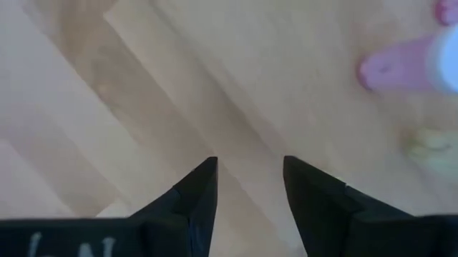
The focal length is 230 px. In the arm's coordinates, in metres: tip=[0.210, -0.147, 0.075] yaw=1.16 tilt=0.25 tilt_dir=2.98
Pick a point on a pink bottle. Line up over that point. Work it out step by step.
Pink bottle: pixel (416, 65)
Going straight down, the gripper lands at: (247, 137)
Error right in the image: about 0.066 m
Error up in the image: about 0.045 m
Image right, in the arm's axes = (cos(yaw), sin(yaw)) = (cos(1.16), sin(1.16)) = (0.399, 0.917)
Image up, in the arm's axes = (-sin(yaw), cos(yaw)) = (-0.917, 0.399)
Move = error right * image right + error up * image up = 0.066 * (0.399, 0.917) + 0.045 * (-0.917, 0.399) = (-0.015, 0.078) m
Target = tip + move = (0.210, -0.147) + (-0.015, 0.078) = (0.195, -0.069) m
Length of the move = sqrt((-0.015)^2 + 0.078^2) = 0.079 m
Already lined up (within 0.02 m)? 0.079 >= 0.02, so no
